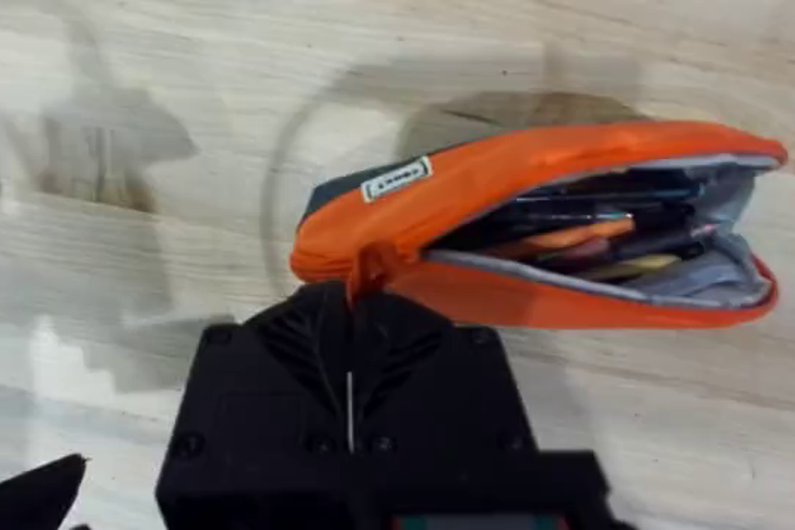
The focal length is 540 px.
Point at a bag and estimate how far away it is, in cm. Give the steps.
Pixel: (393, 214)
Edges: (538, 128), (538, 326)
Apparent span = 326 − 128 = 198 px
Actual span ≈ 8.7 cm
Distance = focal length × actual span / apparent span = 540 × 8.7 / 198 = 23.7 cm
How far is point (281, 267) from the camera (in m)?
0.33
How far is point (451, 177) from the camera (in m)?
0.22
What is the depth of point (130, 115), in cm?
31.9
